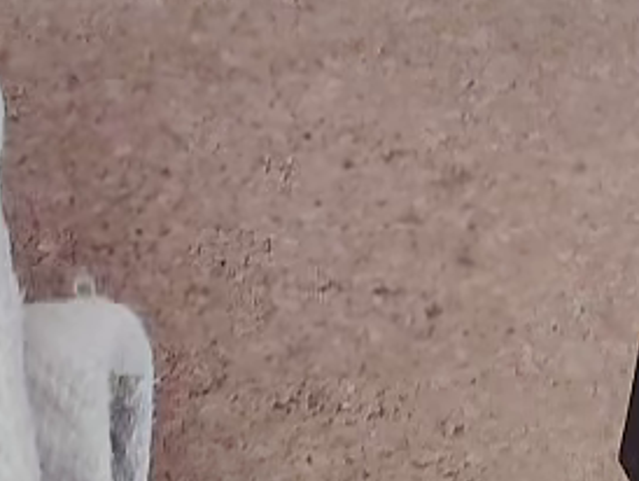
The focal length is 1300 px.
Prompt: Let me know the depth of the surface at x=490, y=213. (in inches) Answer in JSON.
Response: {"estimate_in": 6.4}

Prompt: Let me know the depth of the surface at x=222, y=255. (in inches) Answer in JSON.
Response: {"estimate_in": 6.4}

Prompt: Let me know the depth of the surface at x=385, y=5. (in inches) Answer in JSON.
Response: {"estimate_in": 6.5}

Prompt: Let me know the depth of the surface at x=33, y=197. (in inches) Answer in JSON.
Response: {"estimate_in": 6.4}

